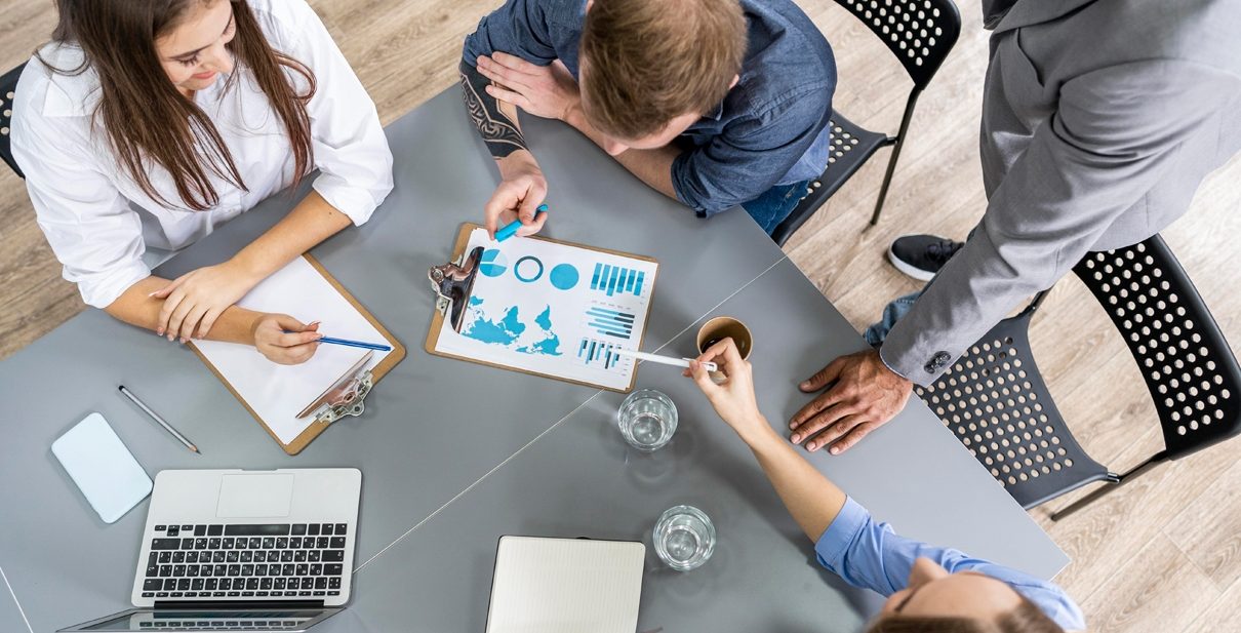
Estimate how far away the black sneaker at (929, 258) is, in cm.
232.0
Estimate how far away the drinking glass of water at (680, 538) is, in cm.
128.7
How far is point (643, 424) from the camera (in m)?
1.36
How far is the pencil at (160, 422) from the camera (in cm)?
135.7
